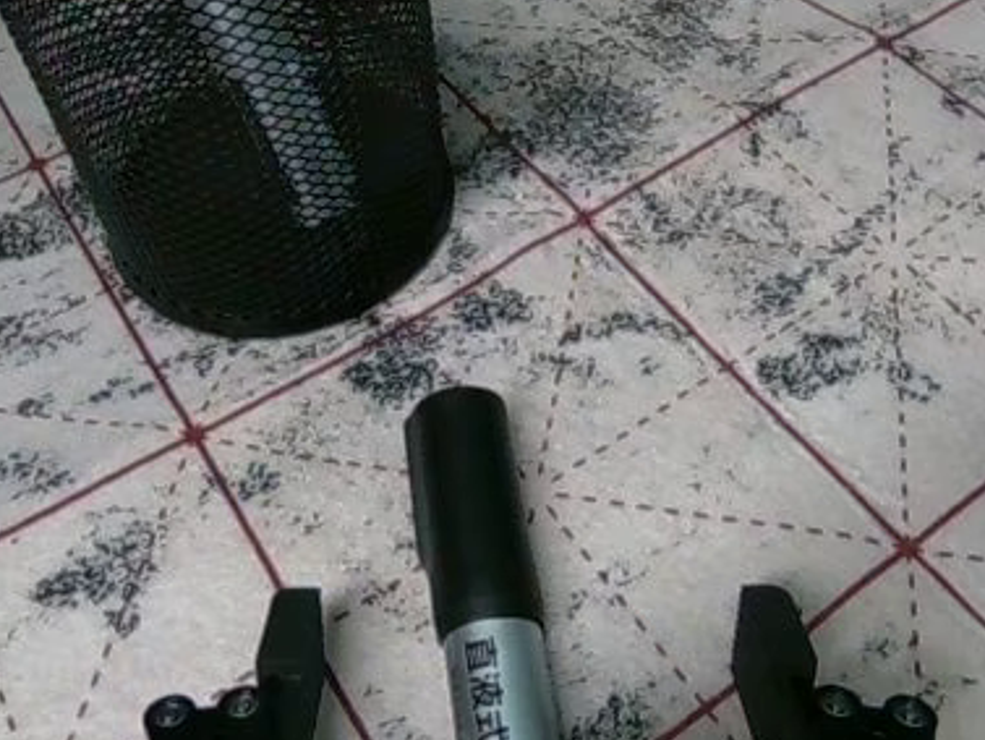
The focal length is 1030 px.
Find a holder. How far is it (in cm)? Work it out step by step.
Location: (241, 64)
Edge pixels: (10, 34), (430, 15)
Span in the image = √((430 − 10)² + (34 − 15)²) = 420 px
True span ≈ 7.5 cm
Distance = focal length × true span ÷ span in the image = 1030 × 7.5 ÷ 420 = 18.4 cm
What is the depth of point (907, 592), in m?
0.18
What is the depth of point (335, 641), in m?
0.18
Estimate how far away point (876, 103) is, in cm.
26.1
